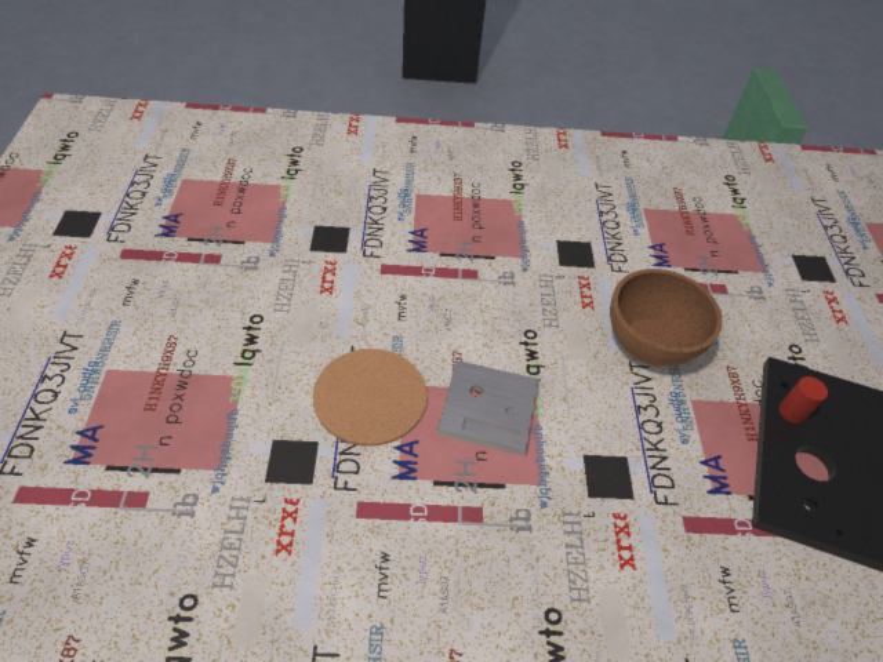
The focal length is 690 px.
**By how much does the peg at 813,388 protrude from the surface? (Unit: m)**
0.035 metres.

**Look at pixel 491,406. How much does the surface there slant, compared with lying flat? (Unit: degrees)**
0°.

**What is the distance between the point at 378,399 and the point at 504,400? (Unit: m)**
0.101 metres.

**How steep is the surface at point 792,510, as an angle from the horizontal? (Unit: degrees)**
0°.

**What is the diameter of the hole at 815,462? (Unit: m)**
0.031 metres.

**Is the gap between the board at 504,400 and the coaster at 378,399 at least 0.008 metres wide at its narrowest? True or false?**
True.

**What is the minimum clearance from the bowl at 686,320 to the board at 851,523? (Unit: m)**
0.057 metres.

